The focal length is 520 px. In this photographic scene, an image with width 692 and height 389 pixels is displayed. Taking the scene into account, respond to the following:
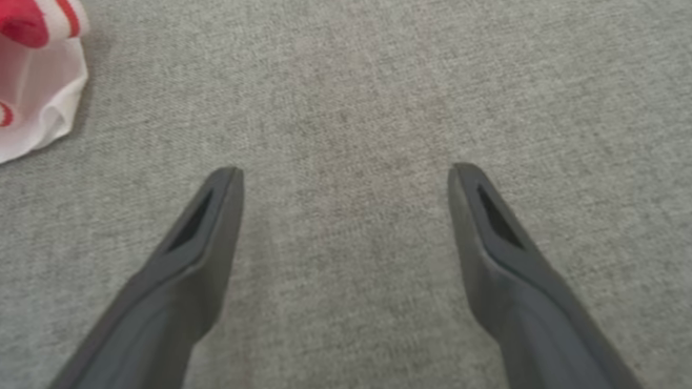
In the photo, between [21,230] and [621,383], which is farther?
[21,230]

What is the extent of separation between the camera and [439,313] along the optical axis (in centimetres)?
10.4

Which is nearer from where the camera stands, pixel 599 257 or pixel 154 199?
pixel 599 257

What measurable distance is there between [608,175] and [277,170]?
76 millimetres

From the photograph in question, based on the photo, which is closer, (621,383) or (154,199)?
(621,383)

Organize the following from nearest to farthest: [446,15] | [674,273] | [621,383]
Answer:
[621,383] < [674,273] < [446,15]

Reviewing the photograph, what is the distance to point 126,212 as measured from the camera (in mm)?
125

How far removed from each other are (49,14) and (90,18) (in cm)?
4.3

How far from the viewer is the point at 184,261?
0.083m

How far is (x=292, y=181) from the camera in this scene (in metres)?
0.124

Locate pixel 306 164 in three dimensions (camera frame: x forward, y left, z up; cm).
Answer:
(12.5, 0.9, 0.7)

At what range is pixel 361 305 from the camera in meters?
0.107

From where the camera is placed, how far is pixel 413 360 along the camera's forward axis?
0.101 m

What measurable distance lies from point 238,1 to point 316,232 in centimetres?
9.1

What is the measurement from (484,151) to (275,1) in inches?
3.40

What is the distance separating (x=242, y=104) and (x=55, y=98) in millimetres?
52

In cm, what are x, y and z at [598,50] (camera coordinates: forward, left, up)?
(13.2, -6.7, 3.8)

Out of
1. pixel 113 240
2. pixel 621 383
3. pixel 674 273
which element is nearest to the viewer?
pixel 621 383

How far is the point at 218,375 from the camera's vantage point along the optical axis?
0.344 feet

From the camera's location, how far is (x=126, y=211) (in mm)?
126

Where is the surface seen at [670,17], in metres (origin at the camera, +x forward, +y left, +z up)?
(0.136, -0.091, 0.049)

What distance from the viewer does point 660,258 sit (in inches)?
4.06

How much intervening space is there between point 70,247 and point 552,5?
0.142 metres
